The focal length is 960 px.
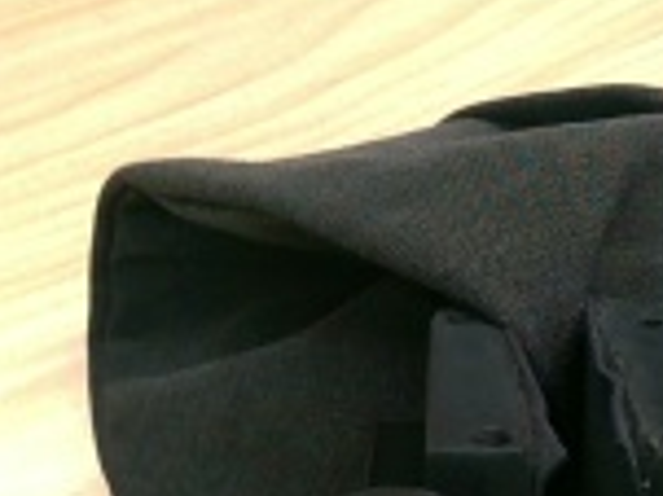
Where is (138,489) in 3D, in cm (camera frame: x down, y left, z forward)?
(4.4, 3.4, 17.5)

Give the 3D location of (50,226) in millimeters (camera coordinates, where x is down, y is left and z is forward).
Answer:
(-5, 66, 240)

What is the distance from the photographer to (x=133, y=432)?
7.08 inches

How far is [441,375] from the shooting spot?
0.093 m

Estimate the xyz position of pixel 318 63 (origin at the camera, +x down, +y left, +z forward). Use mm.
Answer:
(-50, 3, 269)

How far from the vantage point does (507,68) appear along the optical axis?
0.264 m

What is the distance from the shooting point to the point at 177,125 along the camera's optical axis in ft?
0.848

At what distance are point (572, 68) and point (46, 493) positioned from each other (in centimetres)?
17.1

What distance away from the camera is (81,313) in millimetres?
223

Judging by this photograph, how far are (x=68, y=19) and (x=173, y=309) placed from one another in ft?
0.441

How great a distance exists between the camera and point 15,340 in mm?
220

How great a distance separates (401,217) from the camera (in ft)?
0.433

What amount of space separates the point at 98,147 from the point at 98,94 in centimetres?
2.0

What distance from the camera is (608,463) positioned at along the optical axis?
8.7 cm

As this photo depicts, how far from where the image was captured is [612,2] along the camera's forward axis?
0.912ft
